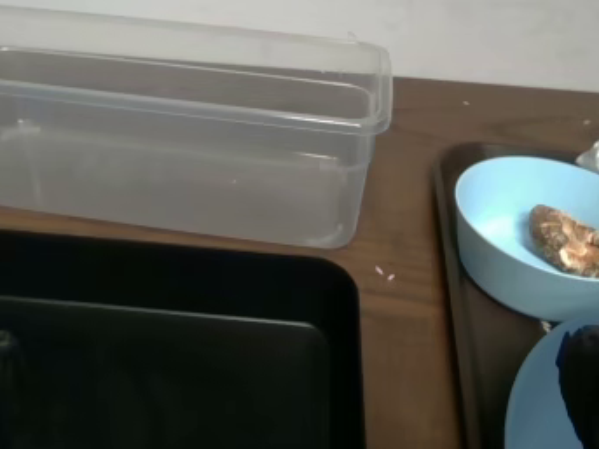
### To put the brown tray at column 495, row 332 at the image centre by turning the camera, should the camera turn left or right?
right

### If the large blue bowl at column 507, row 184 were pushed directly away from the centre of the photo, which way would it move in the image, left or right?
right

